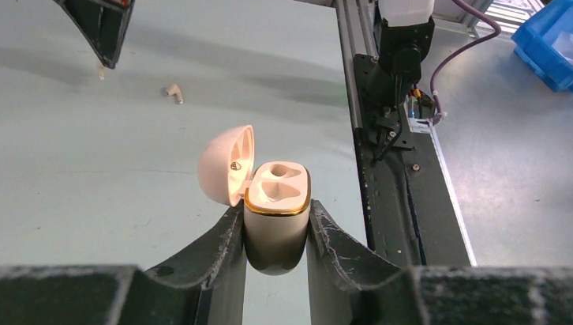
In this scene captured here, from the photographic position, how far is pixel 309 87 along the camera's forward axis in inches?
20.76

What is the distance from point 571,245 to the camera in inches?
17.47

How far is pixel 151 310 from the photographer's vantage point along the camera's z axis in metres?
0.05

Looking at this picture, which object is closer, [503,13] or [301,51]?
[301,51]

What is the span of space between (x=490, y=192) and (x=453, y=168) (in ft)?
0.19

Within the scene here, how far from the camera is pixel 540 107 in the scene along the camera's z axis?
2.022 ft

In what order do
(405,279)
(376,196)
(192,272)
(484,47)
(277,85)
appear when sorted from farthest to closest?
(484,47) → (277,85) → (376,196) → (192,272) → (405,279)

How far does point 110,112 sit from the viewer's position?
42.6 cm

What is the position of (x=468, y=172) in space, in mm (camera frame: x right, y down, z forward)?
(260, 15, 485)

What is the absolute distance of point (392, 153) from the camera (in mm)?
475

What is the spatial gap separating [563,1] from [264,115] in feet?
2.06

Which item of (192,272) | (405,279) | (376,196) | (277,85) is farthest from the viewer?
(277,85)

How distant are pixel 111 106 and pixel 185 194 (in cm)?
16.2

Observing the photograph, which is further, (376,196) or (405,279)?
(376,196)

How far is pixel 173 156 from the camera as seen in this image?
407mm

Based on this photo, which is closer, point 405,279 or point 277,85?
point 405,279

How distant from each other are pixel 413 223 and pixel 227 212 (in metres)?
0.34

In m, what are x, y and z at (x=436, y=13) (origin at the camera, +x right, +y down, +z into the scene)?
(0.329, -0.325, 0.745)

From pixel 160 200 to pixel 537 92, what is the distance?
0.69 metres

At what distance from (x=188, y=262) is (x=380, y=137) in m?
0.43

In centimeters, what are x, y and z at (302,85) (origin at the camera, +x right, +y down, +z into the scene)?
(2.5, -12.0, 52.7)

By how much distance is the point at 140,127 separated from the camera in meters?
0.42

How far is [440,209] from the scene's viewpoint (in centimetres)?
43.3
